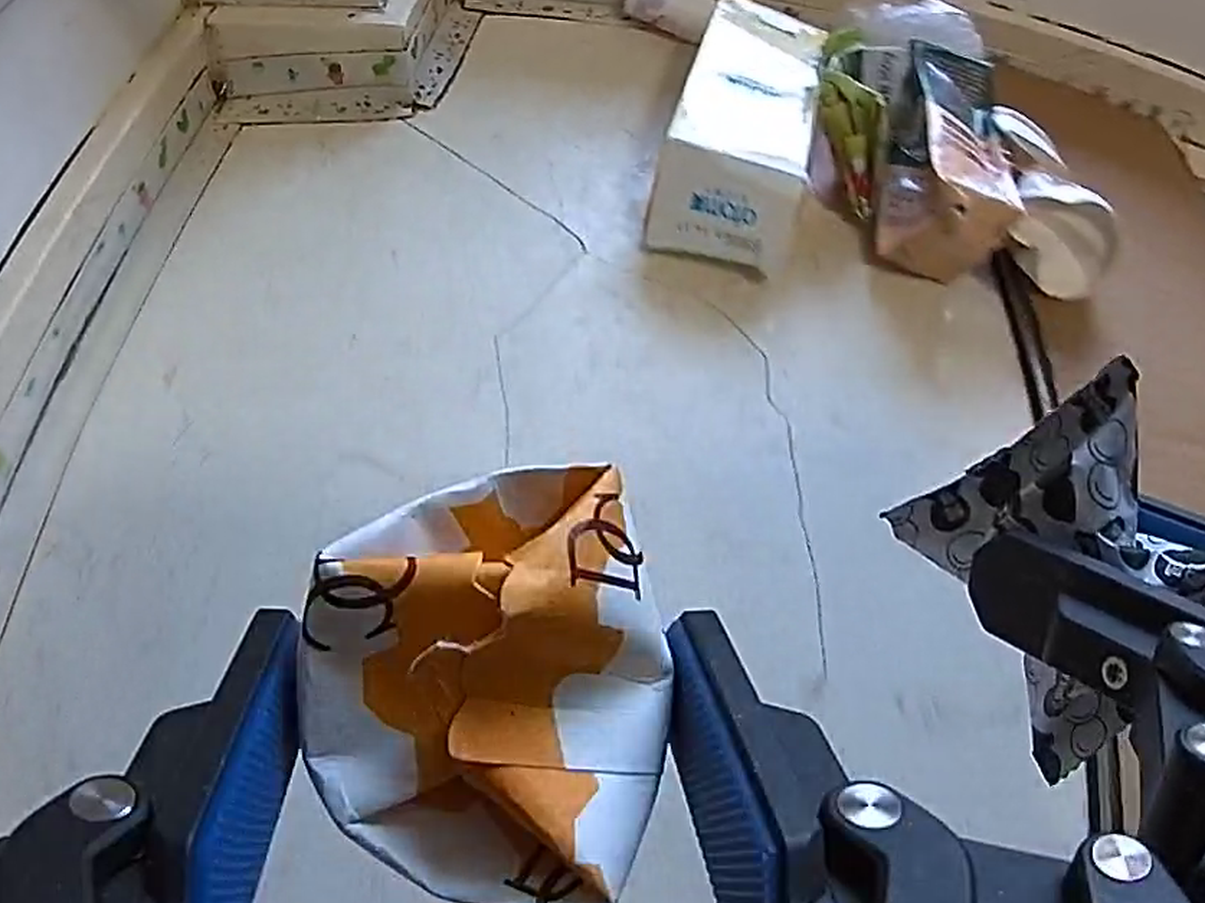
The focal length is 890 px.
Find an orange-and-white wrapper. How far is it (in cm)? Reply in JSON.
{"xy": [480, 641], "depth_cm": 9.8}
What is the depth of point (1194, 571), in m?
0.11
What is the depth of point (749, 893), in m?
0.07
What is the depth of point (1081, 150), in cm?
35.4
